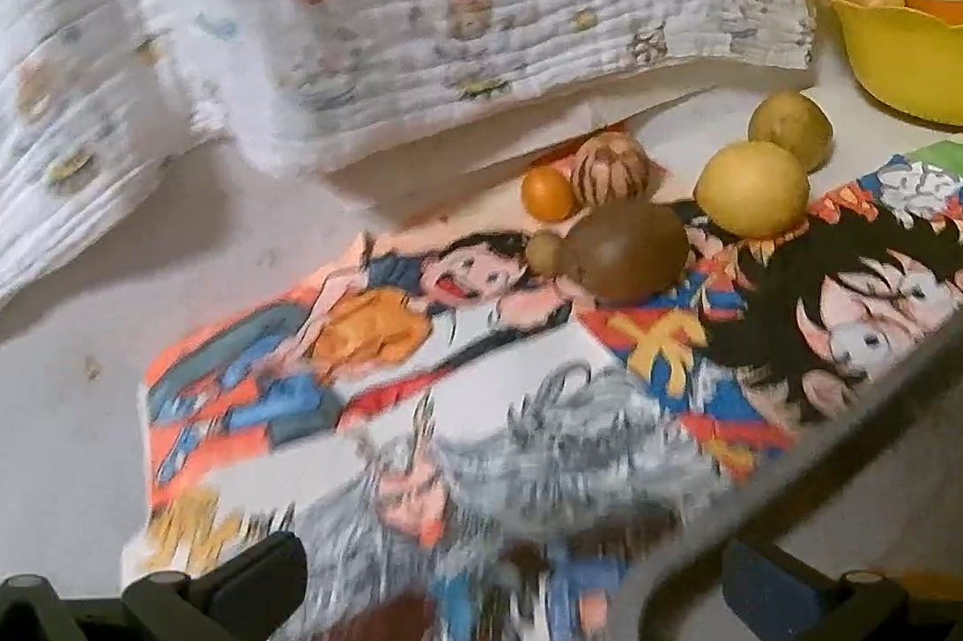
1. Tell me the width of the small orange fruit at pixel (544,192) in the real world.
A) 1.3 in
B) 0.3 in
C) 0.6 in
A
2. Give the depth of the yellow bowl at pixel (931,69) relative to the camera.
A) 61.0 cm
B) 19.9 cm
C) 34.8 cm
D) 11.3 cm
C
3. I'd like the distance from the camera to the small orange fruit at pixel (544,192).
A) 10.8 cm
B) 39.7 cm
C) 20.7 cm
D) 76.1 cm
B
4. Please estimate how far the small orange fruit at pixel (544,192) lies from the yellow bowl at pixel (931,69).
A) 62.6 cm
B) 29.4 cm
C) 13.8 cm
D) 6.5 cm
B
